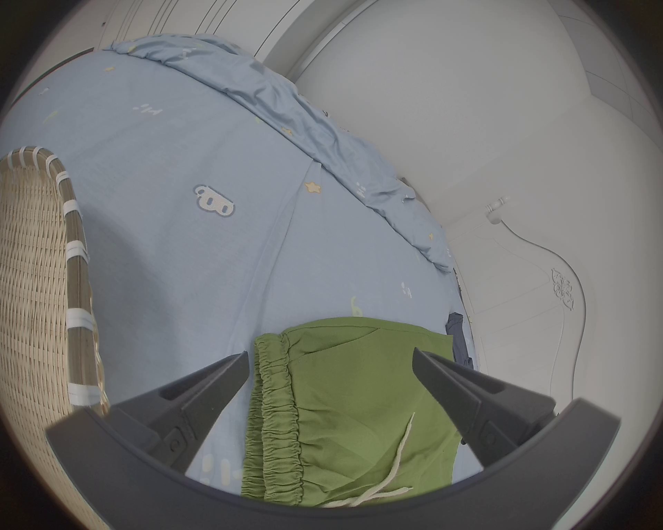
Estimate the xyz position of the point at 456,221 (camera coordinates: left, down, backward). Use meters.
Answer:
(-0.981, -0.349, -1.211)

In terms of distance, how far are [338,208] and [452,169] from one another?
1578mm

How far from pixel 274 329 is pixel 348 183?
0.386m

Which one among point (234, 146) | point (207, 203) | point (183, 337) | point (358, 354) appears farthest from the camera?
point (234, 146)

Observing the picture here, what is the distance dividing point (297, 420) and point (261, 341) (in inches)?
2.79

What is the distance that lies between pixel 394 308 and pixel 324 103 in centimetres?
141.4

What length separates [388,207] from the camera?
49.8cm

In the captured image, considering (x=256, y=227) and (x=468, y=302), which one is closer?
(x=256, y=227)

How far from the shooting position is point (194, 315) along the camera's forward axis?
0.387 ft

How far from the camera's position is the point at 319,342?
0.174 m

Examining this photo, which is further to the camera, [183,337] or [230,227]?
[230,227]

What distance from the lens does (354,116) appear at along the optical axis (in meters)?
1.059

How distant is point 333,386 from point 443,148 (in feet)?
5.641

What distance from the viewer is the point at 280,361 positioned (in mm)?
134

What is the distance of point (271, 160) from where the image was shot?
27.5 cm

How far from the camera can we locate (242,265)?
0.546ft

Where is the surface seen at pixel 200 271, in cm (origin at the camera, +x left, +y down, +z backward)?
(11.4, 0.5, -13.6)

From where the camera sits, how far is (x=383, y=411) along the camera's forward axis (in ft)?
0.540

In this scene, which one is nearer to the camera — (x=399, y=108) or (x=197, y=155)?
(x=197, y=155)

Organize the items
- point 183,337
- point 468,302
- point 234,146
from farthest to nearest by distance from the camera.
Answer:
point 468,302
point 234,146
point 183,337

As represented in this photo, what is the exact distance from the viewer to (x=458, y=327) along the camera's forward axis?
0.570 m

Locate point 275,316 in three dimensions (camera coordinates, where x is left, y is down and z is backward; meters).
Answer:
(0.055, 0.050, -0.167)

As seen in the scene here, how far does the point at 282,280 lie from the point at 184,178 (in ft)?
0.540
